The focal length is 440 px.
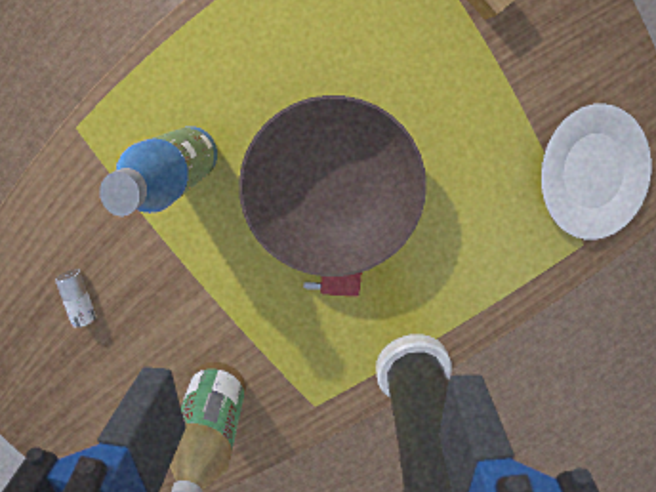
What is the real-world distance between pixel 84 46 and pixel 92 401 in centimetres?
101.2

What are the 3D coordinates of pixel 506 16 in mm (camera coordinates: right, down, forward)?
(174, -232, 370)

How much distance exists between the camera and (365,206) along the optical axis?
434 millimetres

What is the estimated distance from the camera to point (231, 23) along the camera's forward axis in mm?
374

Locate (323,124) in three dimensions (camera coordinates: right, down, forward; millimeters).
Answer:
(-5, -113, 398)

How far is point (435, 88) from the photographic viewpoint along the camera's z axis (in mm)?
397

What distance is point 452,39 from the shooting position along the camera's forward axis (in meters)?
0.380

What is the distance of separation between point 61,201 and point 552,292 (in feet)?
1.916

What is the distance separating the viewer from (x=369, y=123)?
0.387m

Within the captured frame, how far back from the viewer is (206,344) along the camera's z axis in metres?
0.497

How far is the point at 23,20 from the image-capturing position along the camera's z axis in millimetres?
990

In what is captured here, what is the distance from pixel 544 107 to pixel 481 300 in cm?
22.7

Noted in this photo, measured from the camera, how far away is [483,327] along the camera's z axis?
0.492 m

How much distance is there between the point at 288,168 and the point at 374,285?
0.156 m

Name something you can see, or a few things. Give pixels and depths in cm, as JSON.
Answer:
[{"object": "bowl", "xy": [332, 185], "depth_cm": 42.8}, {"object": "battery", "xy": [75, 298], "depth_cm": 44.2}, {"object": "bottle", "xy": [159, 172], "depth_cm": 29.0}, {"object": "plate", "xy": [595, 172], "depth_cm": 41.9}, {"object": "plug", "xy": [338, 285], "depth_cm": 45.5}]
